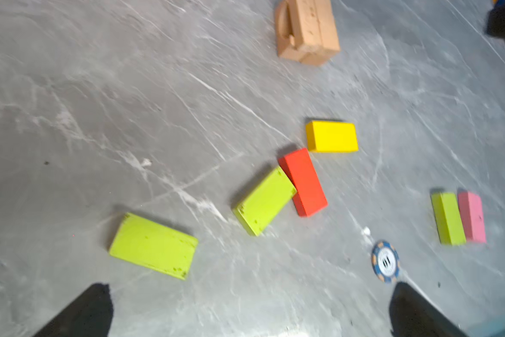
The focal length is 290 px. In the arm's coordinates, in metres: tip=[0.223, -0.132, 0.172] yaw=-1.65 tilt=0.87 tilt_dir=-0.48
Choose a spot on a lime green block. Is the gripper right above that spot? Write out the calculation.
Lime green block: pixel (147, 244)
Where the gripper would land: (165, 264)
Offset right in the picture ≈ -0.015 m
Offset up in the picture ≈ 0.014 m
Picture right, in the arm's axes = (cos(yaw), sin(yaw)) = (cos(-1.65), sin(-1.65)) = (-0.079, -0.997)
Picture up, in the arm's axes = (-sin(yaw), cos(yaw)) = (0.997, -0.079)
Move = offset right × picture right + offset up × picture up = -0.015 × (-0.079, -0.997) + 0.014 × (0.997, -0.079) = (0.015, 0.014) m
Goal = tip + move = (0.223, -0.132) + (0.015, 0.014) = (0.238, -0.118) m
Distance to move = √(0.015² + 0.014²) = 0.021 m
Lined up (within 0.02 m)? 0.021 ≥ 0.02, so no
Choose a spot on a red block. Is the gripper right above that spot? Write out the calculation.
Red block: pixel (297, 165)
Where the gripper would land: (165, 264)
Offset right in the picture ≈ 0.122 m
Offset up in the picture ≈ 0.082 m
Picture right, in the arm's axes = (cos(yaw), sin(yaw)) = (cos(-1.65), sin(-1.65)) = (-0.079, -0.997)
Picture up, in the arm's axes = (-sin(yaw), cos(yaw)) = (0.997, -0.079)
Move = offset right × picture right + offset up × picture up = 0.122 × (-0.079, -0.997) + 0.082 × (0.997, -0.079) = (0.072, -0.128) m
Goal = tip + move = (0.223, -0.132) + (0.072, -0.128) = (0.295, -0.260) m
Distance to move = √(0.072² + (-0.128)²) = 0.147 m
Lined up (within 0.02 m)? 0.147 ≥ 0.02, so no
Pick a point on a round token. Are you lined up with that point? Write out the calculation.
Round token: pixel (383, 258)
Where the gripper would land: (165, 264)
Offset right in the picture ≈ 0.241 m
Offset up in the picture ≈ -0.005 m, ignoring height (the point only appears above the landing spot because of the viewpoint)
Picture right, in the arm's axes = (cos(yaw), sin(yaw)) = (cos(-1.65), sin(-1.65)) = (-0.079, -0.997)
Picture up, in the arm's axes = (-sin(yaw), cos(yaw)) = (0.997, -0.079)
Move = offset right × picture right + offset up × picture up = 0.241 × (-0.079, -0.997) + (-0.005) × (0.997, -0.079) = (-0.024, -0.240) m
Goal = tip + move = (0.223, -0.132) + (-0.024, -0.240) = (0.199, -0.372) m
Distance to move = √((-0.024)² + (-0.240)²) = 0.241 m
Lined up (within 0.02 m)? 0.241 ≥ 0.02, so no
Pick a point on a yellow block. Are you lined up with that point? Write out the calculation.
Yellow block: pixel (331, 136)
Where the gripper would land: (165, 264)
Offset right in the picture ≈ 0.169 m
Offset up in the picture ≈ 0.117 m
Picture right, in the arm's axes = (cos(yaw), sin(yaw)) = (cos(-1.65), sin(-1.65)) = (-0.079, -0.997)
Picture up, in the arm's axes = (-sin(yaw), cos(yaw)) = (0.997, -0.079)
Move = offset right × picture right + offset up × picture up = 0.169 × (-0.079, -0.997) + 0.117 × (0.997, -0.079) = (0.103, -0.178) m
Goal = tip + move = (0.223, -0.132) + (0.103, -0.178) = (0.326, -0.310) m
Distance to move = √(0.103² + (-0.178)²) = 0.206 m
Lined up (within 0.02 m)? 0.206 ≥ 0.02, so no
